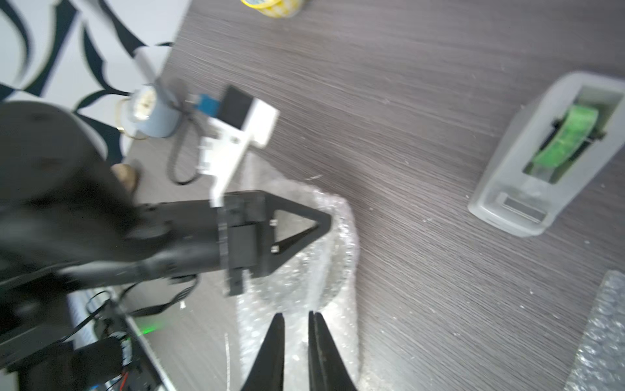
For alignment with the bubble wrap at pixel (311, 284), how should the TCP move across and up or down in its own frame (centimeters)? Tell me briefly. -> You'd move 0.5 cm right and 7.4 cm down.
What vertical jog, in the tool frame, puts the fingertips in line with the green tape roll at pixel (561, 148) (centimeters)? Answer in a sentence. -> The TCP, moving up or down in the tool frame to center on the green tape roll at pixel (561, 148), needs to go 4.5 cm up.
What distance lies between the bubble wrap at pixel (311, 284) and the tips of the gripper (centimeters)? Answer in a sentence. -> The bubble wrap at pixel (311, 284) sits 11.6 cm from the gripper's fingertips.
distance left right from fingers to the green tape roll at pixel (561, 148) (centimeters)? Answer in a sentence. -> Measured left/right from the fingertips, the green tape roll at pixel (561, 148) sits 19.2 cm right.
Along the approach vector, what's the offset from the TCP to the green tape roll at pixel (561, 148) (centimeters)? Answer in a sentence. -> In the pointing direction, the distance still to close between the jaws and the green tape roll at pixel (561, 148) is 10.1 cm.
